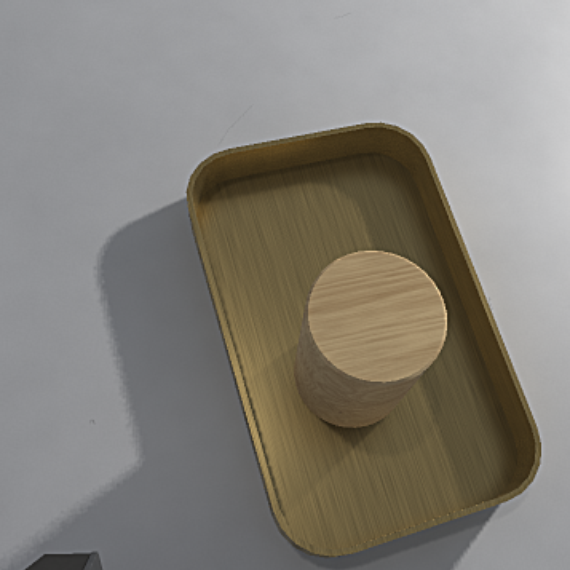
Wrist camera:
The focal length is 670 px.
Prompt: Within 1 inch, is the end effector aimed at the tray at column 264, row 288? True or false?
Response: False.

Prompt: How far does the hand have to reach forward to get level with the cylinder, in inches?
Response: Approximately 4.1 inches.

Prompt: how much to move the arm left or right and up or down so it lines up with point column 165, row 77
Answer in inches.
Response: Left by 3.7 inches, then up by 2.2 inches.

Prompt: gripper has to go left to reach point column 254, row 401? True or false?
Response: True.

